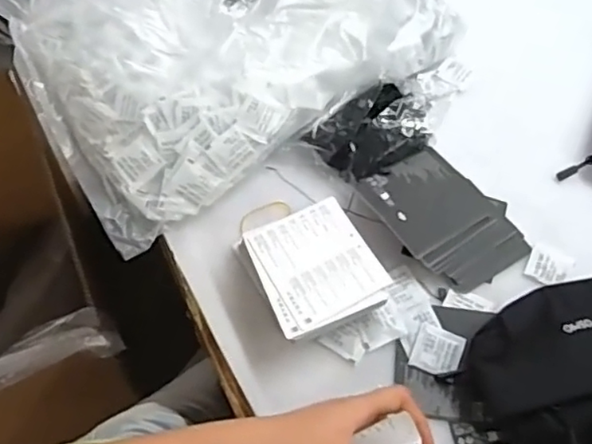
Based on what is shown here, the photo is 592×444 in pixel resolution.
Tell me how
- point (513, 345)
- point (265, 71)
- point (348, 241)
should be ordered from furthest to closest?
point (265, 71), point (348, 241), point (513, 345)

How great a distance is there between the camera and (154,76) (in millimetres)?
594

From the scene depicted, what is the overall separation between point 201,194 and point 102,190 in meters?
0.102

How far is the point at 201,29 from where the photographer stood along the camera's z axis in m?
0.628

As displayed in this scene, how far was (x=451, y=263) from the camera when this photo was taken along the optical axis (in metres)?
0.567

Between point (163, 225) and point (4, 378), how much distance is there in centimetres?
26.0

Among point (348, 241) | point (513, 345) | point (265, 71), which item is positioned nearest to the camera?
point (513, 345)

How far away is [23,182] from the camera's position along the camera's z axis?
101.0 centimetres

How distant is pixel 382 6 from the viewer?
67.3cm

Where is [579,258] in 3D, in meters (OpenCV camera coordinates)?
(0.273, 0.034, 0.573)

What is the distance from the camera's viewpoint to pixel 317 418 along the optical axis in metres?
0.385

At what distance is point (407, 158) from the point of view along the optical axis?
607 mm

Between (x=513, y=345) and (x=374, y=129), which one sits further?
(x=374, y=129)

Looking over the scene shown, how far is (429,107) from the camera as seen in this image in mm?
640

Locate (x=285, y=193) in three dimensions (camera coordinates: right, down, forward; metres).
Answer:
(-0.010, -0.031, 0.614)

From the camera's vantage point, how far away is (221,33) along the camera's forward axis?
2.052 ft

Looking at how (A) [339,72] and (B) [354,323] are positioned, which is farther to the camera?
(A) [339,72]

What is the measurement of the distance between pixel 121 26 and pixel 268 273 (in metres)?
0.309

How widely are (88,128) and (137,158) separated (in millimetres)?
68

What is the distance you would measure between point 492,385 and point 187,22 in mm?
466

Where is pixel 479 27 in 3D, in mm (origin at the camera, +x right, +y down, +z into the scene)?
(245, -260, 774)

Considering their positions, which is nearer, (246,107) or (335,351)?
(335,351)

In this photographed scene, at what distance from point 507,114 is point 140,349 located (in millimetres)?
797
